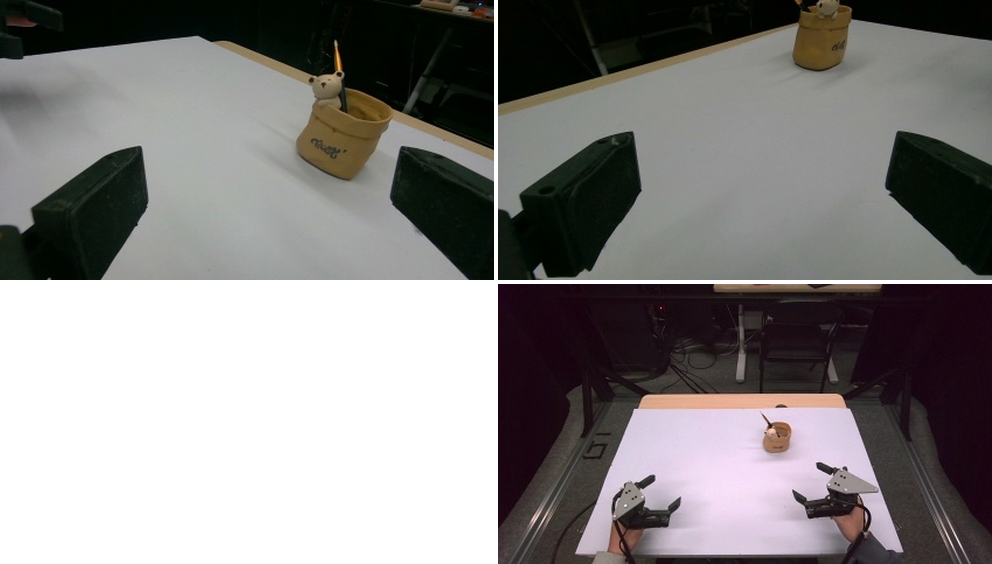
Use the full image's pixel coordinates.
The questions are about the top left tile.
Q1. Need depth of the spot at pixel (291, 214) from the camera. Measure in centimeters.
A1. I'd estimate 23.5 cm.

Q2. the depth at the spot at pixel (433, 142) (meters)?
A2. 0.358 m or so.

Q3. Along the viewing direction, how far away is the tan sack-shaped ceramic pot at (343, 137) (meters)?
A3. The camera is 0.250 m from the tan sack-shaped ceramic pot at (343, 137).

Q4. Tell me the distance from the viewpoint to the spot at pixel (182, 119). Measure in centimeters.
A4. The spot at pixel (182, 119) sits about 34.7 cm away.

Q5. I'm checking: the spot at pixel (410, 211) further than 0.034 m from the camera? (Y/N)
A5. Y.

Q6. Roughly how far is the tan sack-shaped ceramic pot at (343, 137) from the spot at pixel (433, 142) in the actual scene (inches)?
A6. Roughly 8.0 in in a straight line.

